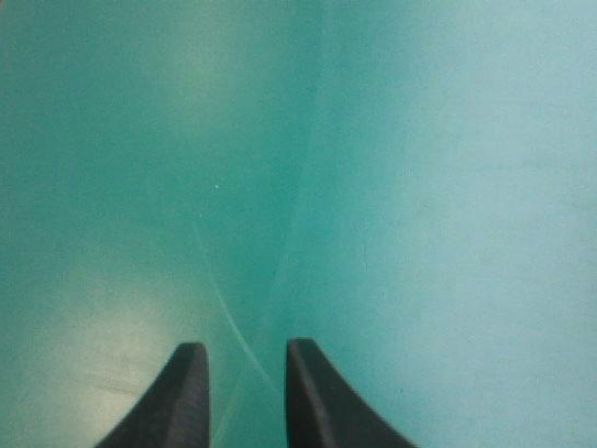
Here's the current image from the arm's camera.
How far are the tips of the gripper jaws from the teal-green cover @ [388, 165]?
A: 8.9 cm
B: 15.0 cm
B
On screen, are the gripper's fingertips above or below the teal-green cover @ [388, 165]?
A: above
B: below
B
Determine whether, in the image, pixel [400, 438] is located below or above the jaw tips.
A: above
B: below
B
